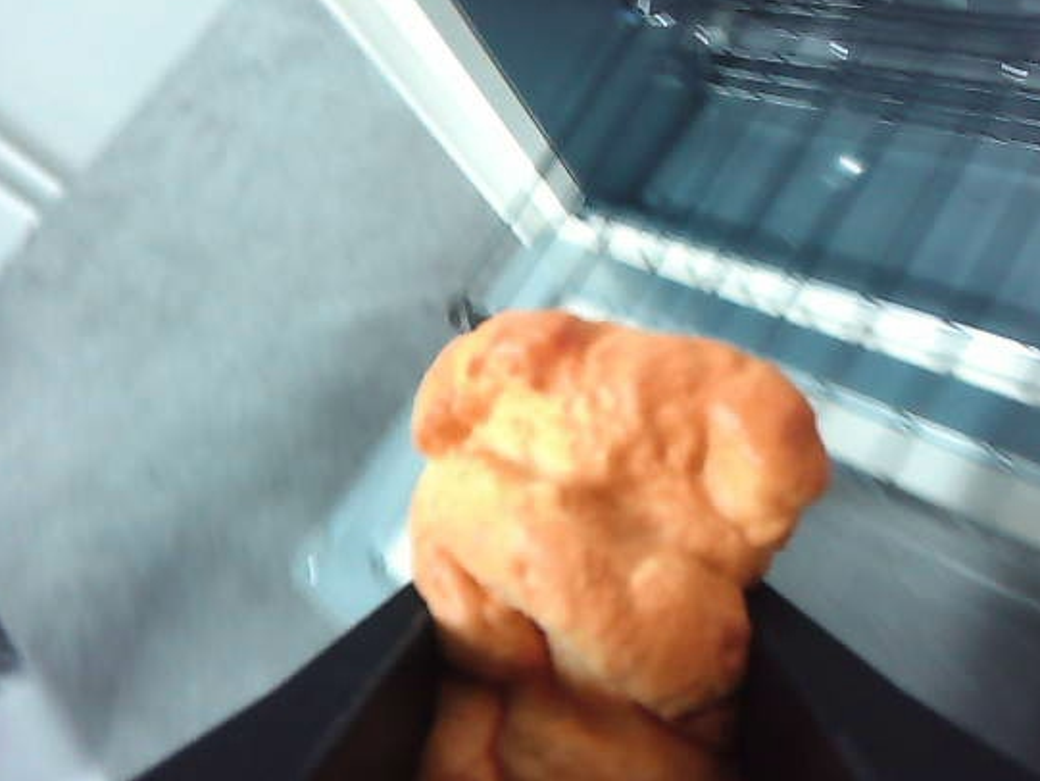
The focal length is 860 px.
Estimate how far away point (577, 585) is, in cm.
8.6
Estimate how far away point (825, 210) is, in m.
0.327
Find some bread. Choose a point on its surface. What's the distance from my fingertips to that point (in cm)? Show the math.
Where the fingertips would meet: pixel (587, 588), depth ≈ 12.3 cm
Bread: pixel (618, 478), depth ≈ 9.1 cm
Ahead = object depth - fingertip depth = 9.1 - 12.3 = -3.2 cm
Right of the fingertips ≈ 0.3 cm
Down from the fingertips ≈ -1.9 cm
Distance = √(ahead² + right² + down²) = √((-3.2)² + 0.3² + (-1.9)²) = 3.7 cm
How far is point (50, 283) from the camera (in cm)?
63.3
